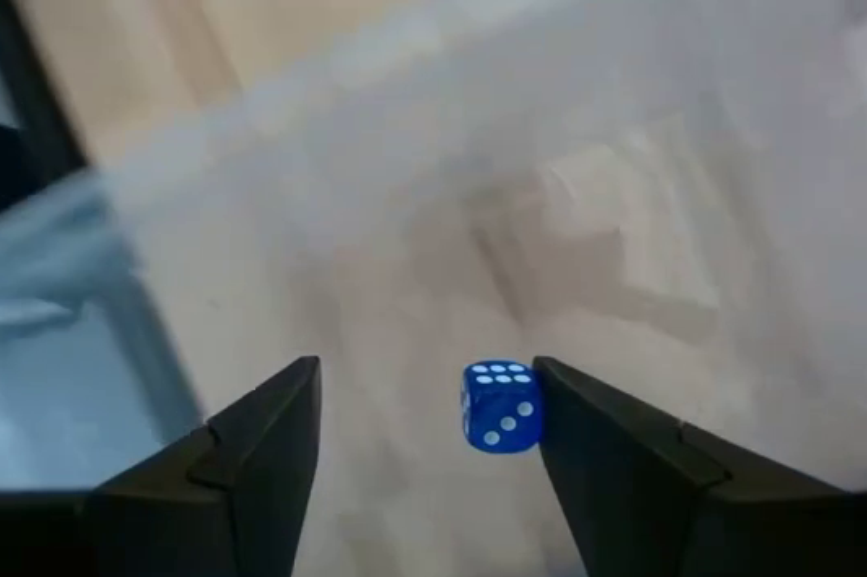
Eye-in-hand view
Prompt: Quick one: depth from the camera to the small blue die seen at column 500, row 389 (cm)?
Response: 10.2 centimetres

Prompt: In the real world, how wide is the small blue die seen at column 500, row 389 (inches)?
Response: 0.6 inches

